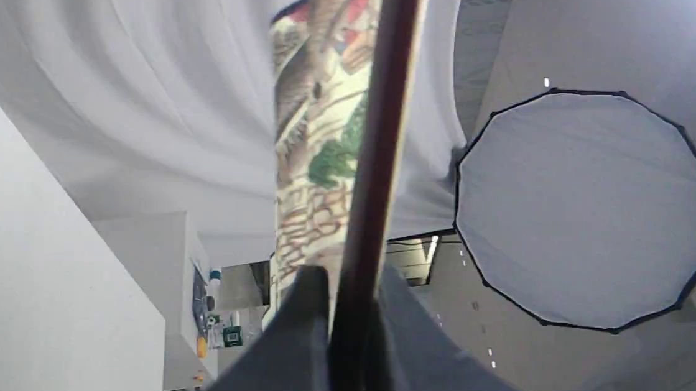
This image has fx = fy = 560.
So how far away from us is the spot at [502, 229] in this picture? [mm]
2054 mm
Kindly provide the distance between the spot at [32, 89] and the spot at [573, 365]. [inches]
200.8 in
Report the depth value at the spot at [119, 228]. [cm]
169.5 cm
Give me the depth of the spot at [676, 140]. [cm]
202.0 cm
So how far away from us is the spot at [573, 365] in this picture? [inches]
205.0 in
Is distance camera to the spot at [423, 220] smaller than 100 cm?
no
